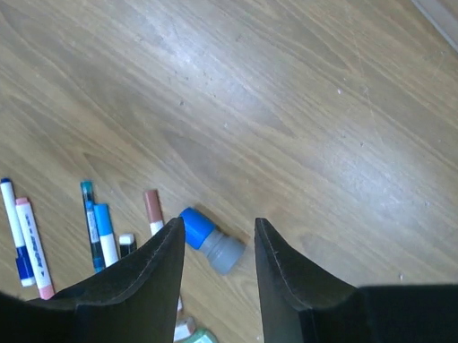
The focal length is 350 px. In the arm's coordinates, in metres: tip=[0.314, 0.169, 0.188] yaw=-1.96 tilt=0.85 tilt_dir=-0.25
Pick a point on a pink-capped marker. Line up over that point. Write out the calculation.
Pink-capped marker: at (24, 210)
Going straight down, the gripper lands at: (256, 193)
Offset right in the picture ~ -0.232 m
Offset up in the picture ~ -0.016 m
Picture right, in the arm's axes = (cos(yaw), sin(yaw)) = (cos(-1.96), sin(-1.96)) = (-0.379, -0.925)
Picture up, in the arm's axes = (-sin(yaw), cos(yaw)) = (0.925, -0.379)
Move = offset right * picture right + offset up * picture up = -0.232 * (-0.379, -0.925) + (-0.016) * (0.925, -0.379) = (0.073, 0.221) m
New position = tip + move = (0.314, 0.169) + (0.073, 0.221) = (0.387, 0.390) m
Distance to move = sqrt(0.073**2 + 0.221**2) = 0.233 m
Lined up already (within 0.02 m)? 0.233 >= 0.02, so no
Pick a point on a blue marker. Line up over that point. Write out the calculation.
Blue marker: at (24, 264)
Going straight down, the gripper lands at: (256, 193)
Offset right in the picture ~ -0.235 m
Offset up in the picture ~ -0.070 m
Picture right, in the arm's axes = (cos(yaw), sin(yaw)) = (cos(-1.96), sin(-1.96)) = (-0.379, -0.925)
Picture up, in the arm's axes = (-sin(yaw), cos(yaw)) = (0.925, -0.379)
Move = offset right * picture right + offset up * picture up = -0.235 * (-0.379, -0.925) + (-0.070) * (0.925, -0.379) = (0.024, 0.244) m
New position = tip + move = (0.314, 0.169) + (0.024, 0.244) = (0.338, 0.413) m
Distance to move = sqrt(0.024**2 + 0.244**2) = 0.245 m
Lined up already (within 0.02 m)? 0.245 >= 0.02, so no
